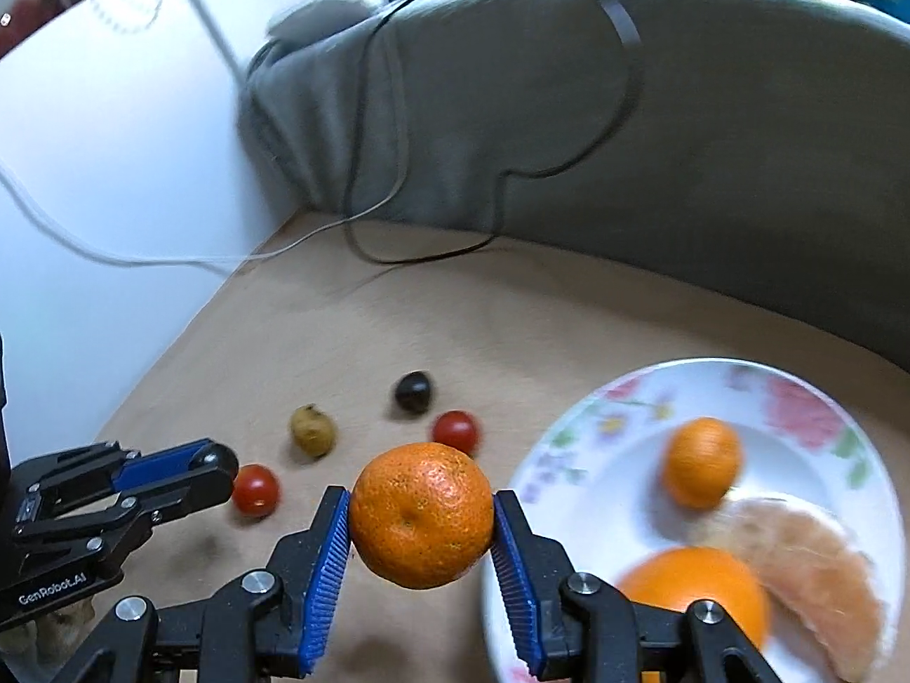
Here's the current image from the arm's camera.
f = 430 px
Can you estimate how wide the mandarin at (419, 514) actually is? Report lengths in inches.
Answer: approx. 1.5 inches
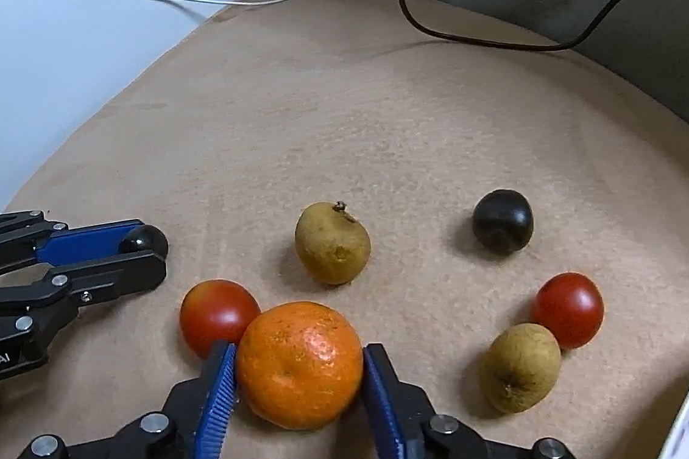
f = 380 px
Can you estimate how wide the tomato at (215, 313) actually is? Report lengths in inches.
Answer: approx. 1.2 inches
